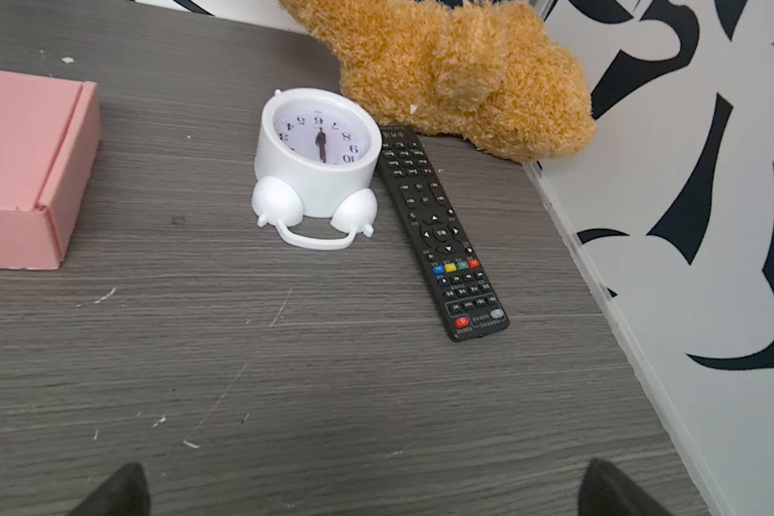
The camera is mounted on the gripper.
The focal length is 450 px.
Split the photo with one vertical cut so the brown teddy bear and the white alarm clock land in different parts: is the brown teddy bear in the right or left part?
Answer: Right
If the arm was aimed at the black remote but stopped at the white alarm clock, on which side of its target did it miss, left or right?
Answer: Left
If the items were listed from top to bottom as they appear in the image, would the black remote come before the brown teddy bear?
Answer: No
Going from the top of the image toward the bottom, which do you get to later: the black remote or the brown teddy bear?
Answer: The black remote
